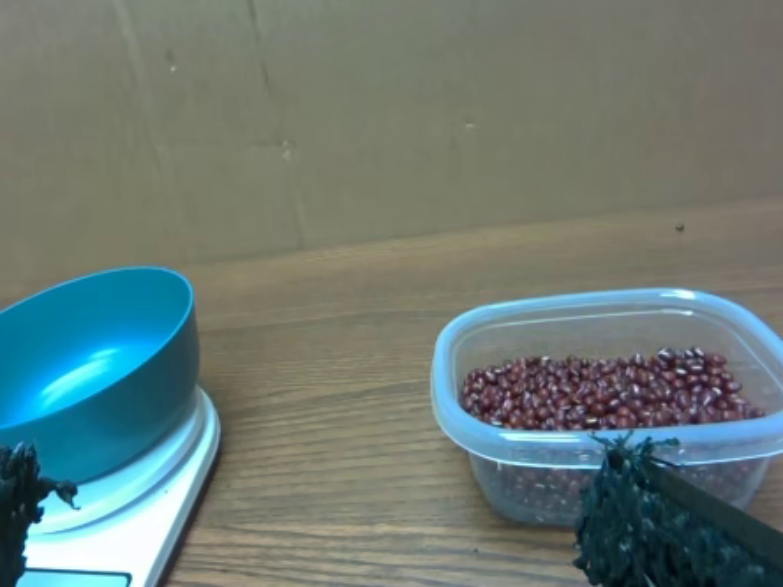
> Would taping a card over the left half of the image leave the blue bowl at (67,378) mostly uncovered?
No.
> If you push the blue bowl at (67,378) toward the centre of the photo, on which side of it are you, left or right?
Left.
